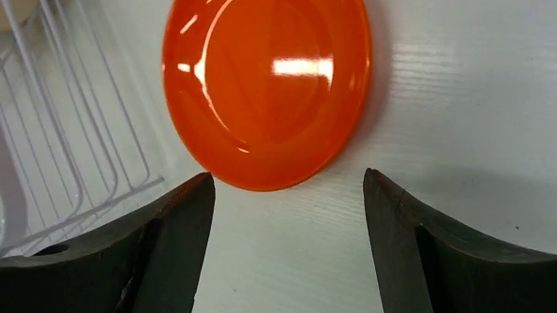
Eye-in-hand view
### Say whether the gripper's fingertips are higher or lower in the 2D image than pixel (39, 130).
Lower.

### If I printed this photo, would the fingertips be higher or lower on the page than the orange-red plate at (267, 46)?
Lower.

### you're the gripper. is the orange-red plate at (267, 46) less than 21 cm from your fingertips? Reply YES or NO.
YES.

